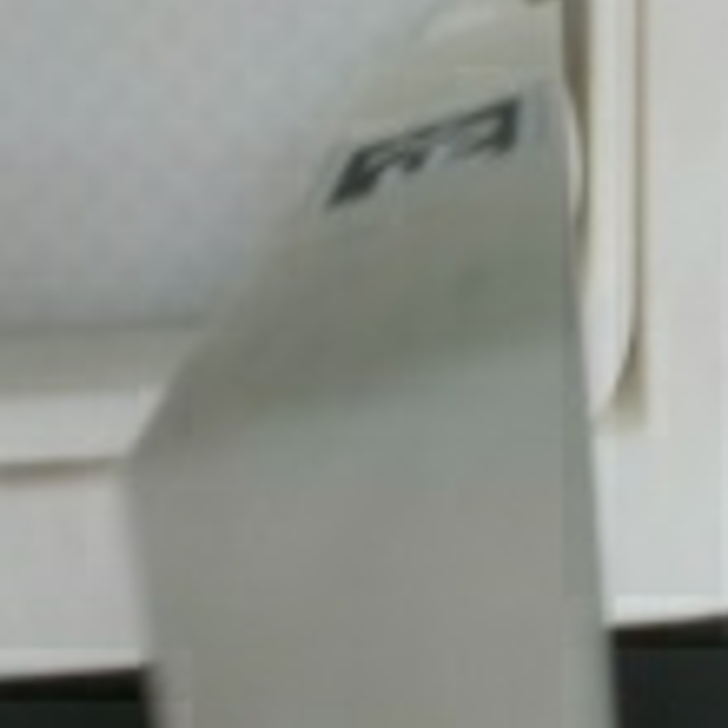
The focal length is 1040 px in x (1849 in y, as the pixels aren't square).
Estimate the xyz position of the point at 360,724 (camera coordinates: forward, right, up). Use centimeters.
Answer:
(7.0, 0.0, -1.4)

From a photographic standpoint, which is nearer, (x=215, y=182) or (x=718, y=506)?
(x=718, y=506)

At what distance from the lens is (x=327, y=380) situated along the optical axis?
7.0 cm

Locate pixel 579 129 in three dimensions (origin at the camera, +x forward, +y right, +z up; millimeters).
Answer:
(179, 37, 23)

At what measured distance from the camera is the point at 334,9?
0.198 metres

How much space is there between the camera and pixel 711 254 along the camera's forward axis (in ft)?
0.557

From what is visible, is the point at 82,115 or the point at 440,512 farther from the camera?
the point at 82,115

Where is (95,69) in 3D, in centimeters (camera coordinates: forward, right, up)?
(20.6, -5.1, 3.2)

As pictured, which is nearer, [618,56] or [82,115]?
[618,56]

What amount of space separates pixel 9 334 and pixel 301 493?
16.0 centimetres

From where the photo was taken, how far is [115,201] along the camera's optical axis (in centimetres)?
20.9

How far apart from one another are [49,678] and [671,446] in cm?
13.5

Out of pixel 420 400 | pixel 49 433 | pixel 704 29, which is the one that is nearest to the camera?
pixel 420 400

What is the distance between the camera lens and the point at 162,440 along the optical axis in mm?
71

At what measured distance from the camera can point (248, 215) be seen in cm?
20.6

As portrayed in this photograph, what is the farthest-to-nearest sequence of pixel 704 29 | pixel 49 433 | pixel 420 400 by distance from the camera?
1. pixel 49 433
2. pixel 704 29
3. pixel 420 400

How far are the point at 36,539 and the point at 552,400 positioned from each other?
0.146 meters

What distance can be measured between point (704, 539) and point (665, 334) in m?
0.022

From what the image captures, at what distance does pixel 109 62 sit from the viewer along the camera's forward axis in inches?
8.09

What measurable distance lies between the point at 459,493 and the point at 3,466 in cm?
14.2

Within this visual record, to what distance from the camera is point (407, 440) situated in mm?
67

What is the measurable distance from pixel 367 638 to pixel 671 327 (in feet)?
0.380

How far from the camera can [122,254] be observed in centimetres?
21.0
